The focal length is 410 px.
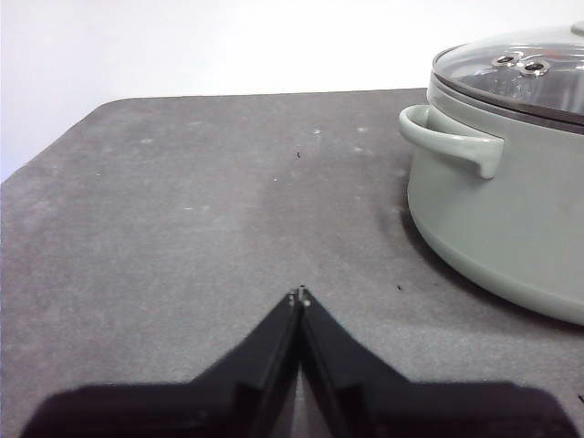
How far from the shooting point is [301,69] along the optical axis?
75.4cm

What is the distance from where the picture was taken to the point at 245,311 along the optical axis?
294 millimetres

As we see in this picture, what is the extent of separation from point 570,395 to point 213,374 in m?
0.231

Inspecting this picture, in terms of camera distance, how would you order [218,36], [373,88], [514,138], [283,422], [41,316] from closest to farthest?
[283,422], [514,138], [41,316], [218,36], [373,88]

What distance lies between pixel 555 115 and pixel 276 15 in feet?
1.951

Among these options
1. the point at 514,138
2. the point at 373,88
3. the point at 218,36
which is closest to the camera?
the point at 514,138

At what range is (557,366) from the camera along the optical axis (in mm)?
245

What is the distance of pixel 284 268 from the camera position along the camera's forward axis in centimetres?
33.3

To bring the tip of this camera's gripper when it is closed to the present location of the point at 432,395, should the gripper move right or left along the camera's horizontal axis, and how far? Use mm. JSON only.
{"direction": "right", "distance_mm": 18}

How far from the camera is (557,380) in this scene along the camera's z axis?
23.7 cm

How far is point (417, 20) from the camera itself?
716 mm

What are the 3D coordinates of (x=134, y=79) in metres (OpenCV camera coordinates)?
(-0.291, -0.248, 0.737)

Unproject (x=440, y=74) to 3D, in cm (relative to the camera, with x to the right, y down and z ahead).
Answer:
(9.7, -10.0, 28.6)

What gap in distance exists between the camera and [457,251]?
0.287 m

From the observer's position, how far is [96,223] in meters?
0.401

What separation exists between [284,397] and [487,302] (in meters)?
0.235

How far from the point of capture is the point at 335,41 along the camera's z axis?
2.399 feet

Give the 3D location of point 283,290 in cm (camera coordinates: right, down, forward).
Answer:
(-1.2, 5.3, 31.0)

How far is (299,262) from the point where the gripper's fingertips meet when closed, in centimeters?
20.6

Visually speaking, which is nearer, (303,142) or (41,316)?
(41,316)

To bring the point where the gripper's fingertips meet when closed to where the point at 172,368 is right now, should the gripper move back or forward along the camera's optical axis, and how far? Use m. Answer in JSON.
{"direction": "forward", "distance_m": 0.123}

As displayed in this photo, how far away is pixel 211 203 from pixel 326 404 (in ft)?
1.186

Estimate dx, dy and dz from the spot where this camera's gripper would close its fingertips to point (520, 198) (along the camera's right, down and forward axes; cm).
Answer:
(12.5, -3.9, 10.2)

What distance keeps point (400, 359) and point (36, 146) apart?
2.599 feet

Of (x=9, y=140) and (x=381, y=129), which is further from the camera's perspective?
(x=9, y=140)

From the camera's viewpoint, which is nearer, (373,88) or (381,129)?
(381,129)

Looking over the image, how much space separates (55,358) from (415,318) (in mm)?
236
